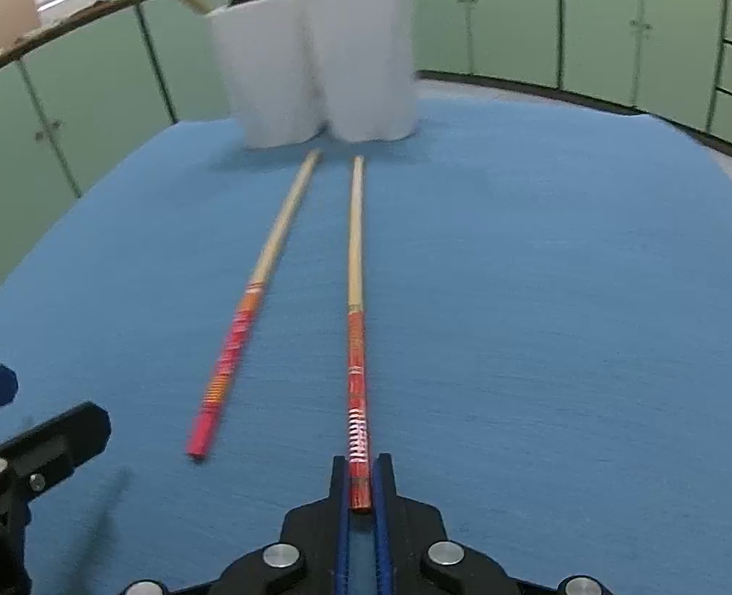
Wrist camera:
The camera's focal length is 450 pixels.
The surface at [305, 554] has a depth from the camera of 73 millimetres.
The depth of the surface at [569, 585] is 61 millimetres.
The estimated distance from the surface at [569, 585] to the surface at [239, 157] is 347 millimetres.
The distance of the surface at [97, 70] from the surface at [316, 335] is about 1453 millimetres.
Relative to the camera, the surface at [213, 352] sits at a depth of 179 millimetres.
